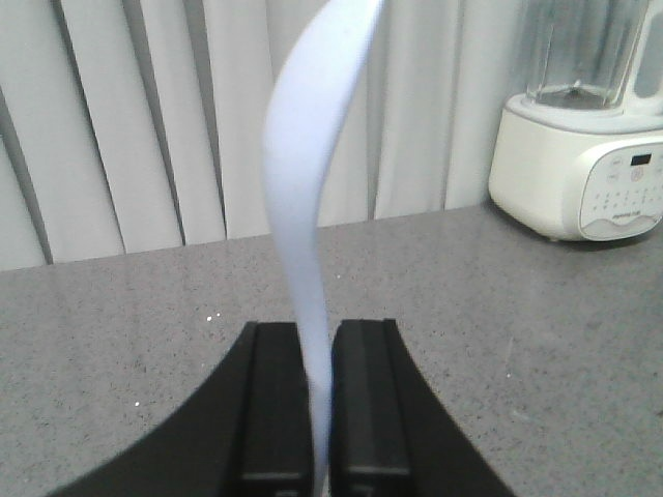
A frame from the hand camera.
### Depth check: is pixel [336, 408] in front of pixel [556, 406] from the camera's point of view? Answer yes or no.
yes

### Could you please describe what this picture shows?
A black gripper holds a pale, curved, blurry object above a grey speckled surface, with a white pleated curtain or panel and a cream-coloured appliance behind.

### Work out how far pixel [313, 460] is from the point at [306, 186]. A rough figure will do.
41 millimeters

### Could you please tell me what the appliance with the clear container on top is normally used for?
It looks like a countertop blender, which is normally used for blending or mixing food and drinks.

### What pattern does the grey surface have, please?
Small light speckles

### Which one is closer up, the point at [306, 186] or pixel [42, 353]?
the point at [306, 186]

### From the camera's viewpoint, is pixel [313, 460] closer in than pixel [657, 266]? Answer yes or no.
yes

